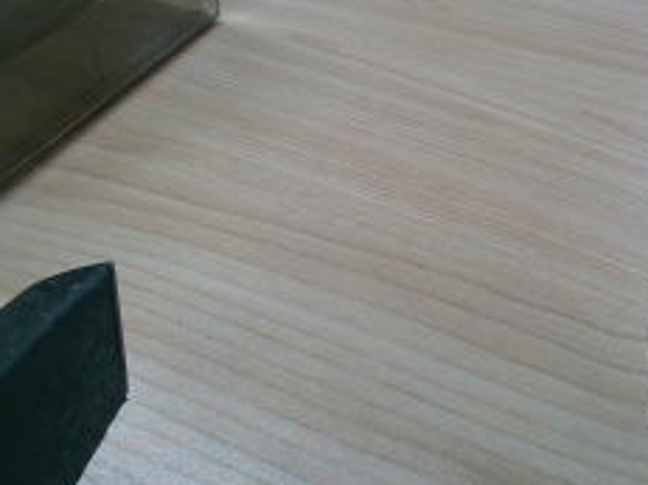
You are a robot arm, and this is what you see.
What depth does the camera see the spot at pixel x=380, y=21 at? Estimated at 10.2 inches.
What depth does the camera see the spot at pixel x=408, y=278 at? Estimated at 6.2 inches.
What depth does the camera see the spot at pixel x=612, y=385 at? Estimated at 5.4 inches.
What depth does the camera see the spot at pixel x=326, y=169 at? Estimated at 7.4 inches.
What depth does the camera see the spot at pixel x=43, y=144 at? Estimated at 7.2 inches.
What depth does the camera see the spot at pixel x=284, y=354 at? Estimated at 5.6 inches.
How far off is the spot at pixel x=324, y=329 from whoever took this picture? 5.8 inches.
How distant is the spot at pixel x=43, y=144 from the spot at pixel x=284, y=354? roughly 4.0 inches
